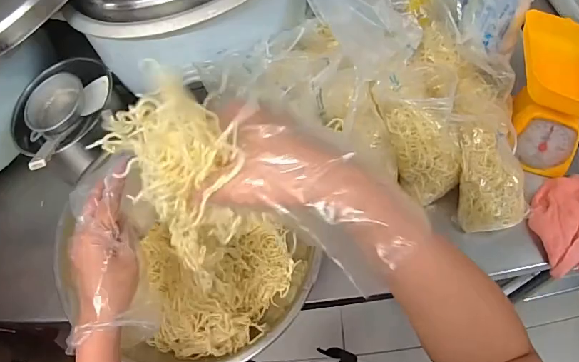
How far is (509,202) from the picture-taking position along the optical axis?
0.557m

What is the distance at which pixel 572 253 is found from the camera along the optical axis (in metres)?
0.560

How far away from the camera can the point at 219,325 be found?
1.654 feet

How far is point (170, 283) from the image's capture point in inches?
20.57

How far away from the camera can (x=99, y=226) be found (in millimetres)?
375

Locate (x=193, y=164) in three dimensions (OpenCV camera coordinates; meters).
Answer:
(-0.063, -0.011, 0.282)

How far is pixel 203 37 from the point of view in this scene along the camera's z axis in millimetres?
561

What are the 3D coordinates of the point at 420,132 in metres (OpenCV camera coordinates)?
(0.178, -0.066, 0.572)

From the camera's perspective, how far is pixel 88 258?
370 millimetres

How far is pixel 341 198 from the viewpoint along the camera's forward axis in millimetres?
265

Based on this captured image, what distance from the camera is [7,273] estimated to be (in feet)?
2.774
